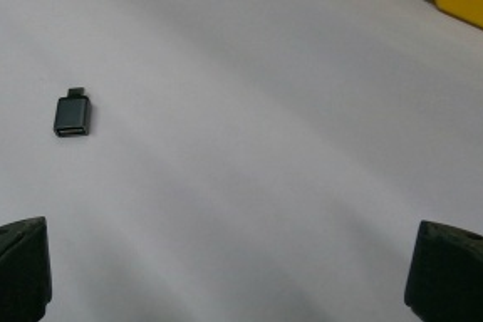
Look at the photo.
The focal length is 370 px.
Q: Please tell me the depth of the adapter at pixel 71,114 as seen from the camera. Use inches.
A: 6.4 in
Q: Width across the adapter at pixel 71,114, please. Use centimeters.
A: 1.5 cm
